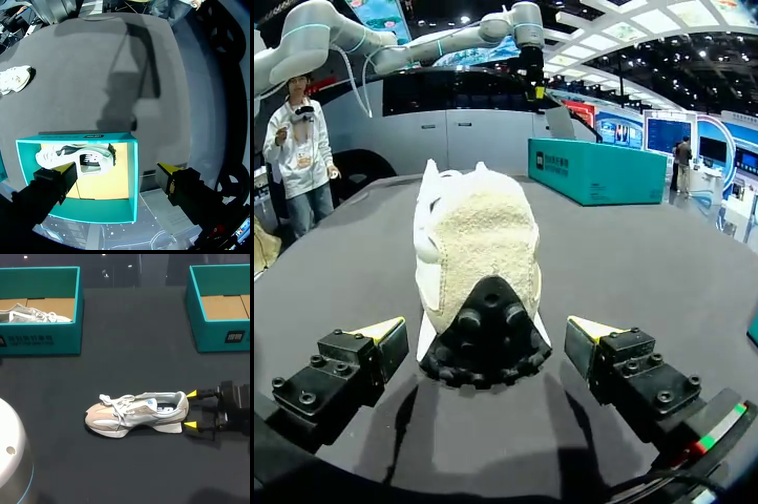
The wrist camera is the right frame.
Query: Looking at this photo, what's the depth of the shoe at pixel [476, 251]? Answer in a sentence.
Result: I'd say 9.3 cm.
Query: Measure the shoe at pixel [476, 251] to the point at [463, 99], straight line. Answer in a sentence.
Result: I get 276.2 cm.
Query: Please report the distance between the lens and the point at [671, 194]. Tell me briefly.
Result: Depth: 358.6 cm.
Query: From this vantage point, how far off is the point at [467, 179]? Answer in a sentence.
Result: It's about 9.0 cm away.
